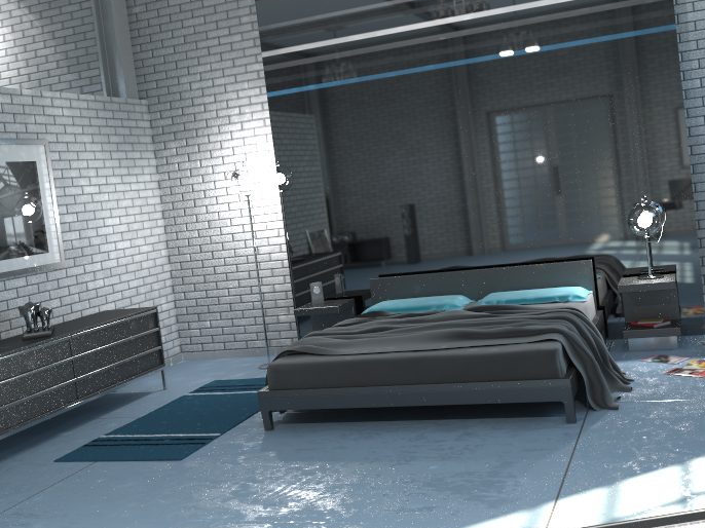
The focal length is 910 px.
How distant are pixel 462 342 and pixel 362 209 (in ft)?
8.31

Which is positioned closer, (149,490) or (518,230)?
(149,490)

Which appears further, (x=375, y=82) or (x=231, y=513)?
(x=375, y=82)

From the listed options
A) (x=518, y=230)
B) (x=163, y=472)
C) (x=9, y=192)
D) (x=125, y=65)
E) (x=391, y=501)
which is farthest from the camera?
(x=125, y=65)

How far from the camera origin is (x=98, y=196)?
303 inches

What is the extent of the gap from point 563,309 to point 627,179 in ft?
5.33

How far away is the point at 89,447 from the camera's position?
5803mm

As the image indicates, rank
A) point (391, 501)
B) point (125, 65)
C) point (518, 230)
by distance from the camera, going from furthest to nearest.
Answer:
point (125, 65)
point (518, 230)
point (391, 501)

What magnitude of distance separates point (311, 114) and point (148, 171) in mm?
1724

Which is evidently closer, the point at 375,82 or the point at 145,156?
the point at 375,82

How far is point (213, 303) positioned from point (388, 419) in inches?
132

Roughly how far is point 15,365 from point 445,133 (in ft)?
12.4

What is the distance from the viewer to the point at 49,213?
708 centimetres

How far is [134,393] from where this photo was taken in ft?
24.3

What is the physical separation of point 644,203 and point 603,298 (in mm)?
855

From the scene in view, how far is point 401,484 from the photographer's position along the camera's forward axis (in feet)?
14.5

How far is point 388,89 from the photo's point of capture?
760 cm

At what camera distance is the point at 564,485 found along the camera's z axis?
13.5ft

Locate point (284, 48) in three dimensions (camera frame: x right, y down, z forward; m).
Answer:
(-0.59, -1.87, 7.87)

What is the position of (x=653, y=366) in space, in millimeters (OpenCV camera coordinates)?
(2031, 690, 6194)

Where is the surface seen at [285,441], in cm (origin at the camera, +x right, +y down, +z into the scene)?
(-40, 105, 544)

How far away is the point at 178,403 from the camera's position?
6.79m

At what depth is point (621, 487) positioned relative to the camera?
402 cm
